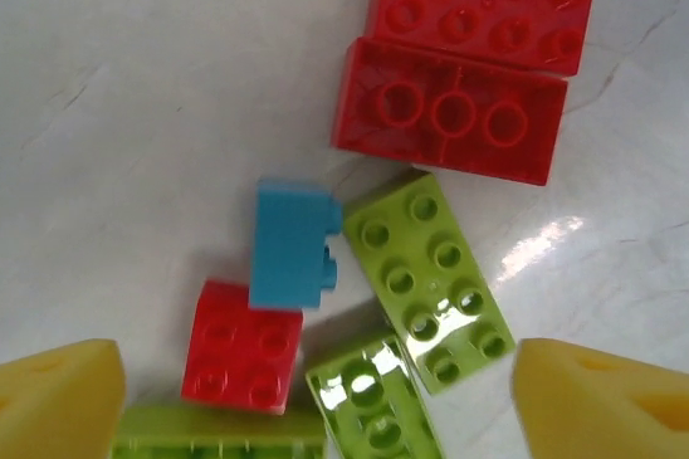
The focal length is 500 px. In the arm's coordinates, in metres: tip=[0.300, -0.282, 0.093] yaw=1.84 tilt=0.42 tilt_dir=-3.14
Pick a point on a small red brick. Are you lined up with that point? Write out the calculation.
Small red brick: pixel (242, 345)
Spot straight below the gripper: (299, 303)
Offset right in the picture ≈ -0.016 m
Offset up in the picture ≈ -0.016 m
Picture right, in the arm's axes = (cos(yaw), sin(yaw)) = (cos(1.84), sin(1.84)) = (-0.266, 0.964)
Picture up, in the arm's axes = (-sin(yaw), cos(yaw)) = (-0.964, -0.266)
Move = offset right * picture right + offset up * picture up = -0.016 * (-0.266, 0.964) + (-0.016) * (-0.964, -0.266) = (0.020, -0.011) m
Goal = tip + move = (0.300, -0.282) + (0.020, -0.011) = (0.320, -0.293) m
Length of the move = sqrt(0.020^2 + (-0.011)^2) = 0.023 m
Lined up (within 0.02 m)? 0.023 >= 0.02, so no
